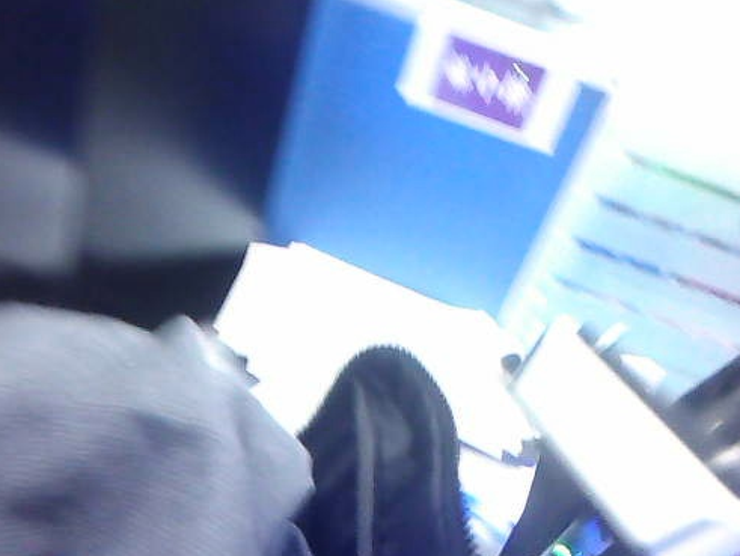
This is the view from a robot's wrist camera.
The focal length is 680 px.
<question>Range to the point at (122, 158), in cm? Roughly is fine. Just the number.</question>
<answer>53</answer>
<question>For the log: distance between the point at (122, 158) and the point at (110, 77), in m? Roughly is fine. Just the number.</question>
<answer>0.07</answer>
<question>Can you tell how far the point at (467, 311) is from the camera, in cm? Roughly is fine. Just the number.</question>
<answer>85</answer>
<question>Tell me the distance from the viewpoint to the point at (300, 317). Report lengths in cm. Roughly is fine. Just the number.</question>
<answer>77</answer>
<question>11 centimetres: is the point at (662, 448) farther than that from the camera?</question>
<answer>yes</answer>
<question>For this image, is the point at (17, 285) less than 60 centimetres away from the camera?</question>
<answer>yes</answer>
